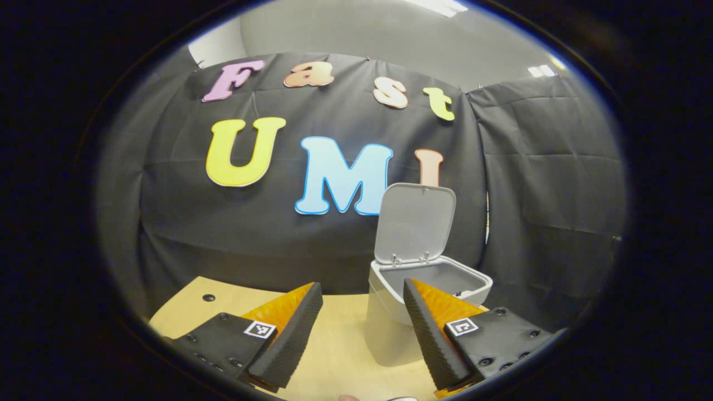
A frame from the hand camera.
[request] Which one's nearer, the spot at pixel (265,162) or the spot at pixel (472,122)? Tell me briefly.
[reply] the spot at pixel (265,162)
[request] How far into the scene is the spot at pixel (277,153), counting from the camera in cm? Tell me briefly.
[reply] Around 58.7 centimeters.
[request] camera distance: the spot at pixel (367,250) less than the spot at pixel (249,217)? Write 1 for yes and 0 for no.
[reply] 0
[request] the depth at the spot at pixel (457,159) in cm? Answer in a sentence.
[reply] It's about 79.6 centimeters away.
